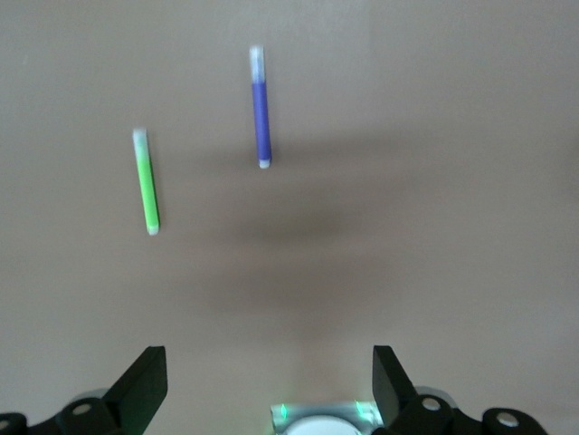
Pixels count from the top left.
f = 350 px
Q: In a coordinate system for this image where y increases upward, would the purple pen at (x=262, y=108) get a lower y value than the green pen at (x=146, y=181)?
A: No
Q: After turning the image a quarter turn clockwise, would the green pen at (x=146, y=181) sit above or below the purple pen at (x=262, y=108)?
A: Above
Q: If x runs from the photo's left edge rightward, is the green pen at (x=146, y=181)'s x minus the purple pen at (x=262, y=108)'s x positive?
A: No
Q: With y measured upward from the image's bottom edge, is the y of the green pen at (x=146, y=181) greater than the y of the purple pen at (x=262, y=108)?
A: No
